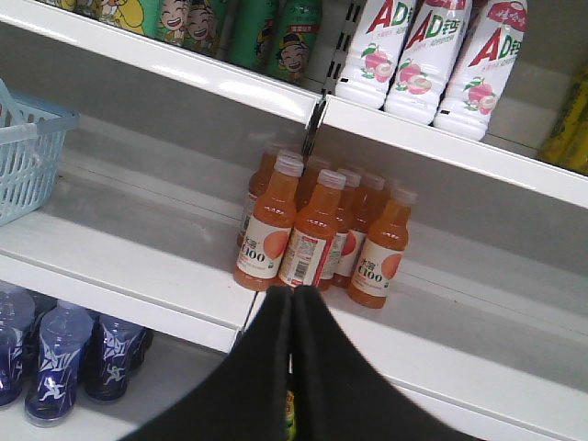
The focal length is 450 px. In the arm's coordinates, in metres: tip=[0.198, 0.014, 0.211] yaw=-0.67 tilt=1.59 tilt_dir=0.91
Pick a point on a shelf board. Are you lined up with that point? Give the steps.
Shelf board: pixel (270, 96)
Where the gripper would land if it went straight down: below the image
Offset right in the image ≈ -0.023 m
Offset up in the image ≈ 0.385 m
Image right, in the arm's axes = (cos(yaw), sin(yaw)) = (cos(-0.67), sin(-0.67)) = (0.784, -0.621)
Image up, in the arm's axes = (-sin(yaw), cos(yaw)) = (0.621, 0.784)
Move = offset right · image right + offset up · image up = -0.023 · (0.784, -0.621) + 0.385 · (0.621, 0.784) = (0.221, 0.316) m
New position = tip + move = (0.198, 0.014) + (0.221, 0.316) = (0.419, 0.330) m
Length of the move = √(0.221² + 0.316²) = 0.386 m
Lined up (within 0.02 m)? 0.386 ≥ 0.02, so no
